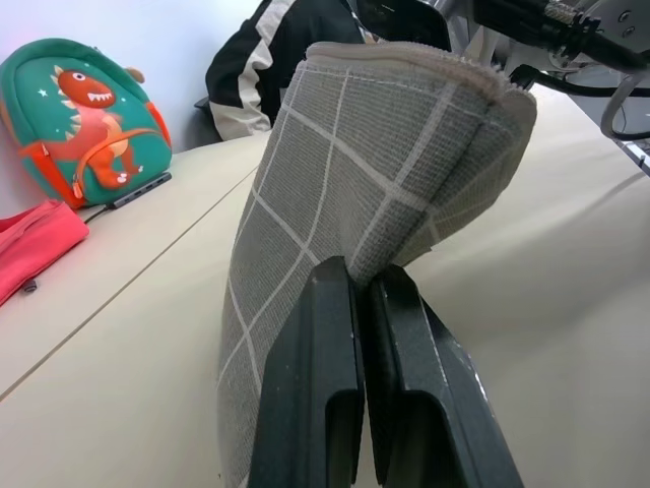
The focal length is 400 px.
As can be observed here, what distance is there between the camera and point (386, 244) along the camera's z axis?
0.258ft

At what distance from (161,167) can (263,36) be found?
15.87 inches

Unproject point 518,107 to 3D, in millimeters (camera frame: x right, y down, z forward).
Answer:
(36, -25, 69)

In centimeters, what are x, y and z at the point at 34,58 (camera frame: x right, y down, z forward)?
(-44.4, -29.2, 60.7)

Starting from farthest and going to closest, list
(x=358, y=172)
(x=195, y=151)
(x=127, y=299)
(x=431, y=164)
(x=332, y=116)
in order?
(x=195, y=151) > (x=127, y=299) > (x=332, y=116) > (x=358, y=172) > (x=431, y=164)

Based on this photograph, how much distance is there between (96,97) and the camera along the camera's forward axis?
0.674 meters

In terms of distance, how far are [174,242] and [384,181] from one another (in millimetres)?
360

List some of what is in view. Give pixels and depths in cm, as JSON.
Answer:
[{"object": "grey plaid pouch", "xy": [356, 183], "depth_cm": 9.6}]

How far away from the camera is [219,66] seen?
0.874 meters

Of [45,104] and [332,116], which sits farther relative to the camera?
[45,104]

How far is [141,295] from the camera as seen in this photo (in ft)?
1.040

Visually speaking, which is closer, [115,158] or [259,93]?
[115,158]

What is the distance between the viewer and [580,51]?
4.68 inches

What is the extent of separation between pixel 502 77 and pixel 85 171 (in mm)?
687

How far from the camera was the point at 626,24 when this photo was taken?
0.196m

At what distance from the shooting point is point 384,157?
0.279 ft

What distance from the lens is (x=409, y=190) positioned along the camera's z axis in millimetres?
76

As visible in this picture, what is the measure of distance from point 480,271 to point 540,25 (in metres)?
0.138
